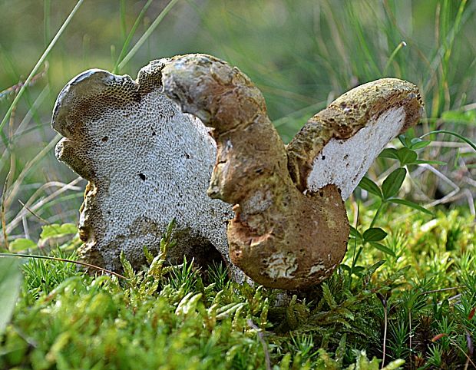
Operator: What's the camera depth reading for point <320, 200>? Roughly is fine. Write numbers in words.
Robot: Twenty-one centimetres
Operator: Could you estimate how far the small green leaf located at <410, 205> is from the camera? Roughly is fine. Write numbers in words.
Robot: Twenty-six centimetres
Operator: Please tell me the depth of the mushroom located at <291, 176> as seen from the camera. Roughly is fine. Write numbers in words.
Robot: Twenty-one centimetres
Operator: Tell me the distance between the camera and point <90, 77>. Roughly is fine. Write numbers in words.
Robot: Twenty-two centimetres
Operator: Measure the small green leaf located at <410, 205> to the mushroom located at <291, 176>, straight line. Roughly is fine. Write numbers in words.
Robot: Seven centimetres
Operator: Depth to point <341, 124>, please. Roughly is fine. Write numbers in words.
Robot: Twenty-one centimetres
Operator: What distance is point <327, 214> from the camera at? Roughly is fine. Write numbers in words.
Robot: Twenty-one centimetres
Operator: Please determine how far apart point <320, 200> and point <90, 77> are. Roughly is fine. Write numbers in words.
Robot: Eight centimetres
